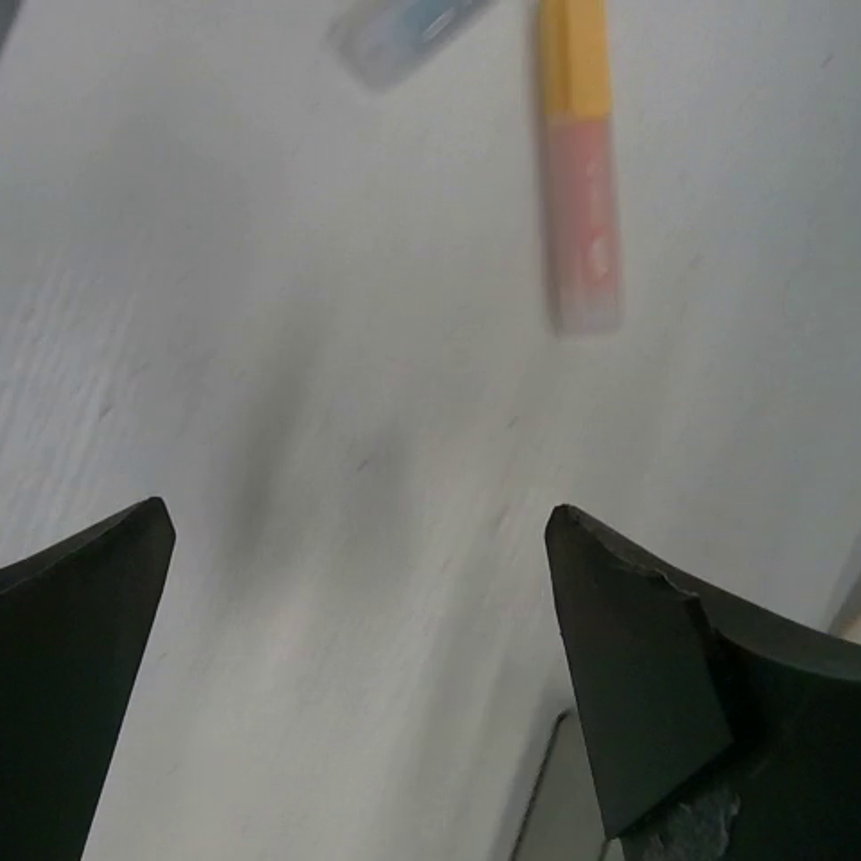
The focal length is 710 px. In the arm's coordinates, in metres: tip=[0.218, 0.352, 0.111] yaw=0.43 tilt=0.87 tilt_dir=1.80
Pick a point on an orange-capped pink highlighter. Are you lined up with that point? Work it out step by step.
Orange-capped pink highlighter: at (574, 34)
Spot straight below the gripper: (305, 477)
Gap right in the picture ≈ 0.086 m
Gap up in the picture ≈ 0.147 m
Picture right, in the arm's axes = (cos(yaw), sin(yaw)) = (cos(0.43), sin(0.43)) = (0.909, 0.417)
Picture up, in the arm's axes = (-sin(yaw), cos(yaw)) = (-0.417, 0.909)
Move = gap right · picture right + gap up · picture up = 0.086 · (0.909, 0.417) + 0.147 · (-0.417, 0.909) = (0.017, 0.169) m
Goal = tip + move = (0.218, 0.352) + (0.017, 0.169) = (0.235, 0.521) m
Distance to move = √(0.017² + 0.169²) = 0.170 m
Lined up (within 0.02 m)? 0.170 ≥ 0.02, so no
